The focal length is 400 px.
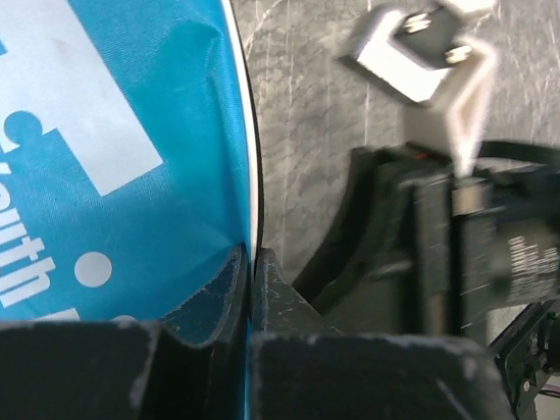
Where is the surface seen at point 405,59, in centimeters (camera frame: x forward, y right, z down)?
(15.0, 4.7, -5.6)

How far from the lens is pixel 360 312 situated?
0.165 metres

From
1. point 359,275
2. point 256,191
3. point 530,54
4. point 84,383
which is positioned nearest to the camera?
point 84,383

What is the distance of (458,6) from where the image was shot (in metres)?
0.146

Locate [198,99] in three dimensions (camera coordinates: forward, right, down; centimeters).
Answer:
(14.3, -2.9, -4.0)

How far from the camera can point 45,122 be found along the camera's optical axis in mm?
137

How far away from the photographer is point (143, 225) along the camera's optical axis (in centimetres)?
14.4

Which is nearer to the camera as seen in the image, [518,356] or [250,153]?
[250,153]

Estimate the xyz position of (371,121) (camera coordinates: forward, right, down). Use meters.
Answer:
(0.313, 0.072, -0.069)

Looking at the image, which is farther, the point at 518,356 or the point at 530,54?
the point at 530,54

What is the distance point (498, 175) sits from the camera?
0.574 feet

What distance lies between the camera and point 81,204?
14.1 cm

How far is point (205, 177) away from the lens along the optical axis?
14.4 centimetres

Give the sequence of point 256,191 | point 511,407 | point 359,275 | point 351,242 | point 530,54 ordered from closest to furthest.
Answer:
point 256,191 < point 359,275 < point 351,242 < point 511,407 < point 530,54

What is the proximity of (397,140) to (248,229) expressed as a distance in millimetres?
232

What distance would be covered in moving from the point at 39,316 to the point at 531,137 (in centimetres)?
53.1

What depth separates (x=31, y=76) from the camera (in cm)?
13.6

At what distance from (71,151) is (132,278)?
0.165 ft

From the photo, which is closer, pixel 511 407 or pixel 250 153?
pixel 250 153

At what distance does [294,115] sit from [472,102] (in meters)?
0.136

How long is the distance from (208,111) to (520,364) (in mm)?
432

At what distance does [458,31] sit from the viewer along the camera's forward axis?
0.148 metres

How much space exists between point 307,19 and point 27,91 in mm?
202
